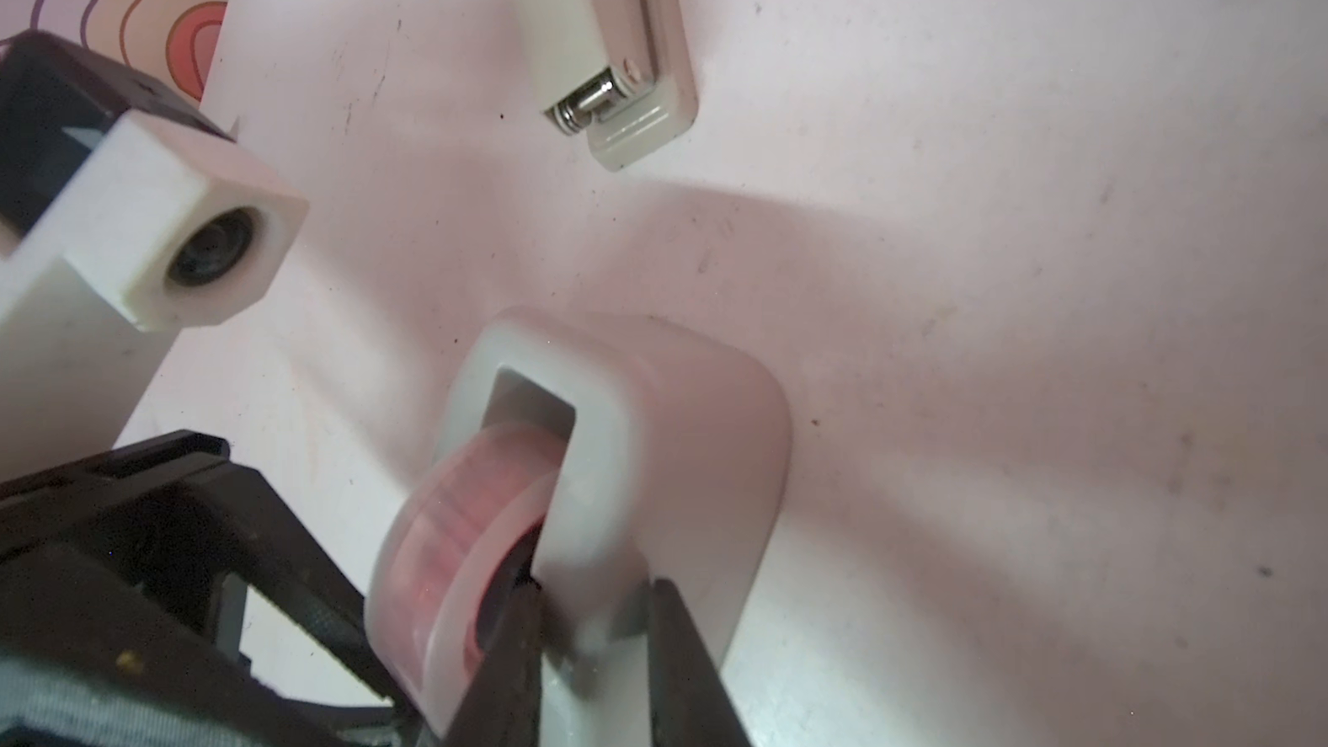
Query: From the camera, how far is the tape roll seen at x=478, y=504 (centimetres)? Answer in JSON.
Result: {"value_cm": 10.6}
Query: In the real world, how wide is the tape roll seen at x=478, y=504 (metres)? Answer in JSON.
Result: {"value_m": 0.022}
